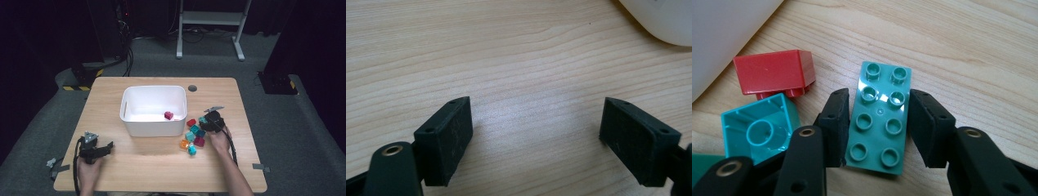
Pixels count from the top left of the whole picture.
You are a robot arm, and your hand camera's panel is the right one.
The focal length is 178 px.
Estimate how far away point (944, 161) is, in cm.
7.5
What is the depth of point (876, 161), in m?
0.086
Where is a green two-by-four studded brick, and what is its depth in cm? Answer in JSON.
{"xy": [880, 118], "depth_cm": 9.3}
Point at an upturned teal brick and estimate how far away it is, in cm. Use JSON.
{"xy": [759, 131], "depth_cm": 9.0}
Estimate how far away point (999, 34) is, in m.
0.133
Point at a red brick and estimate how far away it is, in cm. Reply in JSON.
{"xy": [773, 74], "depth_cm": 8.7}
